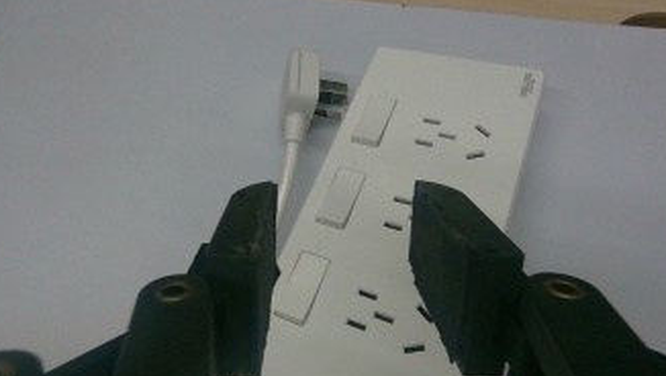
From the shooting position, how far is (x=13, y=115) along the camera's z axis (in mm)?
310

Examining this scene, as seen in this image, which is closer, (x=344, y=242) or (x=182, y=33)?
(x=344, y=242)

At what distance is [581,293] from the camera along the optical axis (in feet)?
0.238

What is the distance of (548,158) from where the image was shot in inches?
8.65

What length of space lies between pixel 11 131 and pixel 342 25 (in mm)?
245

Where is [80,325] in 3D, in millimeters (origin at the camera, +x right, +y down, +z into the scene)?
(-130, 71, 220)

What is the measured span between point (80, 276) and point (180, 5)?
0.707ft

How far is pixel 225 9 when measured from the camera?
0.322 metres

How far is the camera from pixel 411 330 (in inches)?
6.64

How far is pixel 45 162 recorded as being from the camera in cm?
28.1

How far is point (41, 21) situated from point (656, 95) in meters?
0.437

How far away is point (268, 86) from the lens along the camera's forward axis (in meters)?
0.276

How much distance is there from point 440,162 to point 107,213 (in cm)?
18.8

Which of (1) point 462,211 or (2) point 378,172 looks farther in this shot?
(2) point 378,172

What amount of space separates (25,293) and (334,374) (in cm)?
18.5

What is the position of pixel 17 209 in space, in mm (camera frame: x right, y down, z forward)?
(-199, 13, 266)

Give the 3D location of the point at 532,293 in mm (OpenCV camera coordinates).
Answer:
(32, 17, 73)

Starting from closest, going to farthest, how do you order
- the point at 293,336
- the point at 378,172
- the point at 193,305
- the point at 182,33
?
the point at 193,305 → the point at 293,336 → the point at 378,172 → the point at 182,33

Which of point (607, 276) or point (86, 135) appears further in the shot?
point (86, 135)

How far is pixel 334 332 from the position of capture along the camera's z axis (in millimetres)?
173

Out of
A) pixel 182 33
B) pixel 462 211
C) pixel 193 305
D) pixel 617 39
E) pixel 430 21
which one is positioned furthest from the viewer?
pixel 182 33

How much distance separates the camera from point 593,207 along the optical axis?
0.204 metres

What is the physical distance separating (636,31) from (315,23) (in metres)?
0.182
